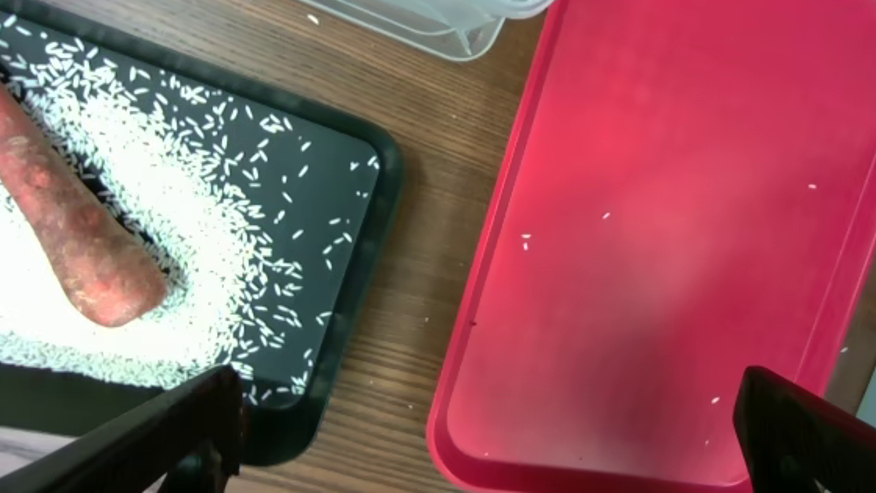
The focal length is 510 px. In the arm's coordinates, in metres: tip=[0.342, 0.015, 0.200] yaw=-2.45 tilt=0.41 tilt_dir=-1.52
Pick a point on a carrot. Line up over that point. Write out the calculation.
Carrot: at (111, 280)
Going straight down, the gripper lands at: (402, 224)
Gap right in the picture ≈ -0.135 m
Gap up in the picture ≈ -0.016 m
Picture right, in the arm's axes = (cos(yaw), sin(yaw)) = (cos(-2.45), sin(-2.45)) = (-0.770, -0.638)
Picture up, in the arm's axes = (-sin(yaw), cos(yaw)) = (0.638, -0.770)
Move = gap right × picture right + gap up × picture up = -0.135 × (-0.770, -0.638) + (-0.016) × (0.638, -0.770) = (0.094, 0.098) m
Target = tip + move = (0.342, 0.015) + (0.094, 0.098) = (0.436, 0.113) m
Distance to move = √(0.094² + 0.098²) = 0.136 m
Already lined up (within 0.02 m)? 0.136 ≥ 0.02, so no
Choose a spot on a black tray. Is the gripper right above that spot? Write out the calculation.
Black tray: at (46, 401)
Going straight down, the gripper lands at: (402, 224)
Gap right in the picture ≈ -0.179 m
Gap up in the picture ≈ -0.081 m
Picture right, in the arm's axes = (cos(yaw), sin(yaw)) = (cos(-2.45), sin(-2.45)) = (-0.770, -0.638)
Picture up, in the arm's axes = (-sin(yaw), cos(yaw)) = (0.638, -0.770)
Move = gap right × picture right + gap up × picture up = -0.179 × (-0.770, -0.638) + (-0.081) × (0.638, -0.770) = (0.086, 0.177) m
Target = tip + move = (0.342, 0.015) + (0.086, 0.177) = (0.428, 0.192) m
Distance to move = √(0.086² + 0.177²) = 0.197 m
Lined up (within 0.02 m)? 0.197 ≥ 0.02, so no
